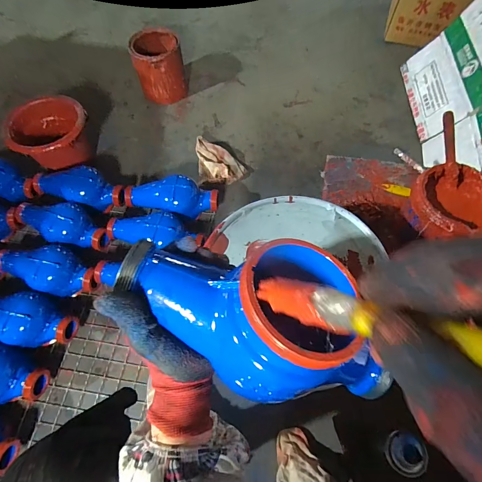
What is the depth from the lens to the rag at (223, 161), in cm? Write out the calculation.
Edge pixels: (198, 169), (248, 170)
Real size parallel to the image plane ~ 14.7 cm
Size in the image = sqrt((248 - 198)**2 + (170 - 169)**2) = 50 px
Focal length ~ 310 px
Depth = focal length * real size / size in the image = 310 * 14.7 / 50 = 91.1 cm
